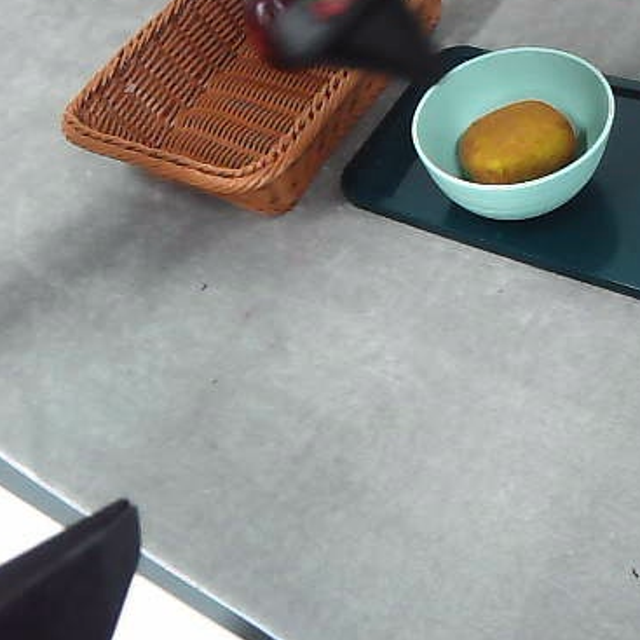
### The yellow-brown fruit at pixel column 518, row 142 relative to the end effector axis, up/down, as seen from the wrist camera?
1.0 centimeters up

### If you want to line up with the yellow-brown fruit at pixel column 518, row 142, is it a left or a right move?
right

### Would the yellow-brown fruit at pixel column 518, row 142 remain out ahead of the end effector after it moves 24 centimeters forward? Return a boolean.
true

